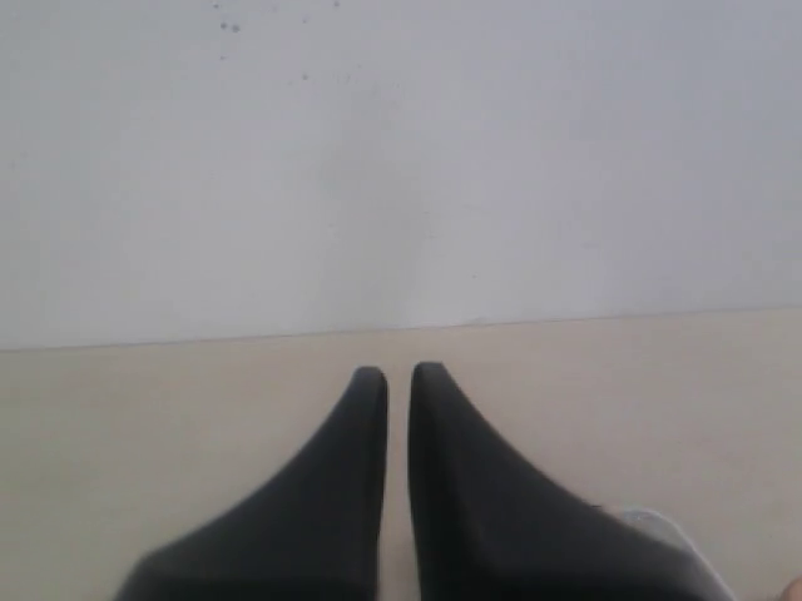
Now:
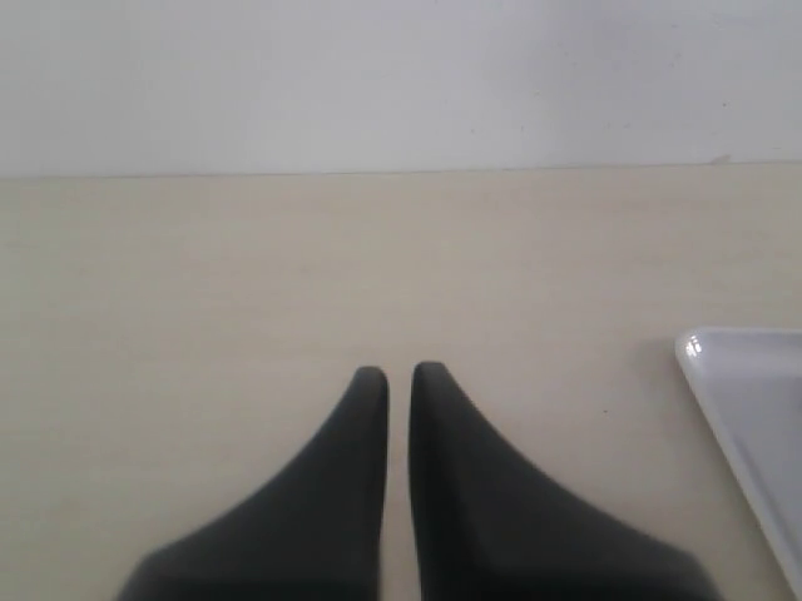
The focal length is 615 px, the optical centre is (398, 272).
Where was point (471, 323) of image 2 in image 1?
hidden
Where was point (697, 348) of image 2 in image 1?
hidden
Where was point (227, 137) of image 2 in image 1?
out of view
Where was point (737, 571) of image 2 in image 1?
out of view
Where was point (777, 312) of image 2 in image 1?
hidden
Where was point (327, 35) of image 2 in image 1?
[84, 215]
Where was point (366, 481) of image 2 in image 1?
on the gripper
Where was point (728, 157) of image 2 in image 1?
[481, 321]
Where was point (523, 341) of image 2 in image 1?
hidden
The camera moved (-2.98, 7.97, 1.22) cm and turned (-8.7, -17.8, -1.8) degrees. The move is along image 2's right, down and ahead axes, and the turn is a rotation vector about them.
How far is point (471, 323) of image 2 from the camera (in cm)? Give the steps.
In image 1: hidden, so can't triangulate
Depth ≈ 43.7 cm
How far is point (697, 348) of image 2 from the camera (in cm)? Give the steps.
In image 1: hidden, so can't triangulate
Depth ≈ 39.8 cm
